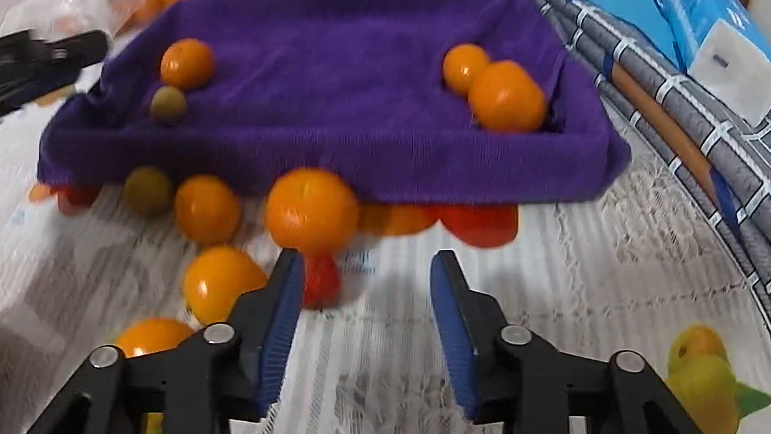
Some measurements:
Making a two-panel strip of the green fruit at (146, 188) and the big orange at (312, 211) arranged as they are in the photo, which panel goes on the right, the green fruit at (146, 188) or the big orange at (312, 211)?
The big orange.
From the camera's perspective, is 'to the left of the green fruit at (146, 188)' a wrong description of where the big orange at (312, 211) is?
Yes.
